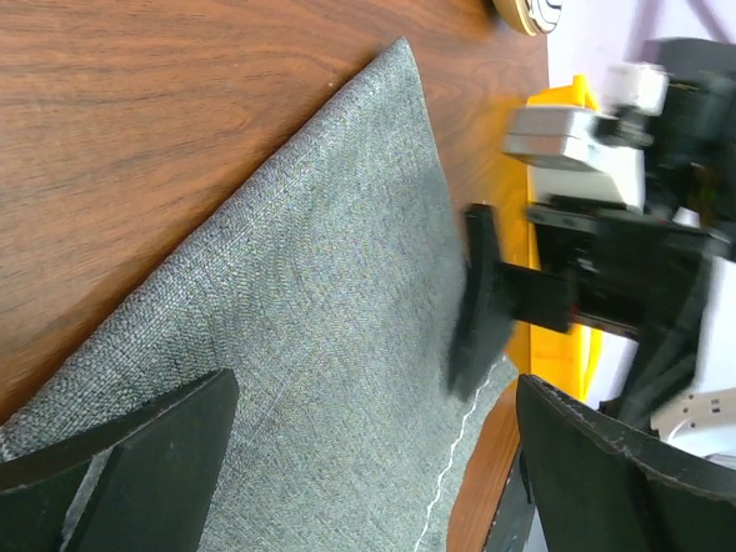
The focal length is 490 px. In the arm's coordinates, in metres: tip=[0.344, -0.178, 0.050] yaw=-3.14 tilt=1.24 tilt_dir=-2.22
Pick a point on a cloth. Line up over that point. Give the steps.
Cloth: at (319, 286)
Going straight down, the gripper lands at: (269, 374)
Gap right in the image ≈ 0.027 m
Gap up in the image ≈ 0.032 m
Image right, in the arm's axes = (cos(yaw), sin(yaw)) = (cos(-3.14), sin(-3.14)) = (-1.000, -0.002)
Image up, in the arm's axes = (-sin(yaw), cos(yaw)) = (0.002, -1.000)
Move = gap right × image right + gap up × image up = 0.027 × (-1.000, -0.002) + 0.032 × (0.002, -1.000) = (-0.027, -0.032) m
Target = tip + move = (0.344, -0.178) + (-0.027, -0.032) = (0.317, -0.210) m
Length of the move = √((-0.027)² + (-0.032)²) = 0.042 m
Lined up before the move (within 0.02 m)? 0.042 ≥ 0.02, so no
